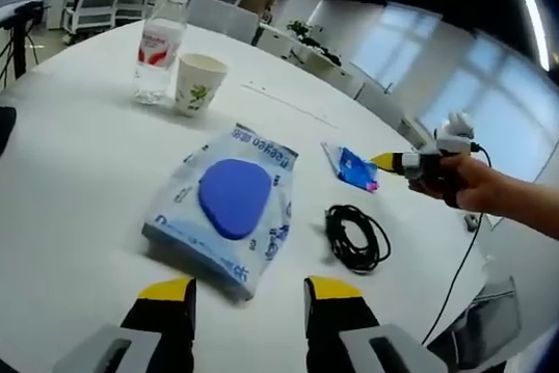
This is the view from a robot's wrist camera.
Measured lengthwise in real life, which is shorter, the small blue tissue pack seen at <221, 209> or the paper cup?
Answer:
paper cup
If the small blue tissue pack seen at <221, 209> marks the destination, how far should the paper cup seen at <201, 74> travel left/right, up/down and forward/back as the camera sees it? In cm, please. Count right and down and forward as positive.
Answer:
3.6, 16.3, -4.5
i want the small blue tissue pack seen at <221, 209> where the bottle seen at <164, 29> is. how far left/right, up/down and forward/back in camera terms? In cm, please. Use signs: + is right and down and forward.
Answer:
-7.9, -21.3, 0.0
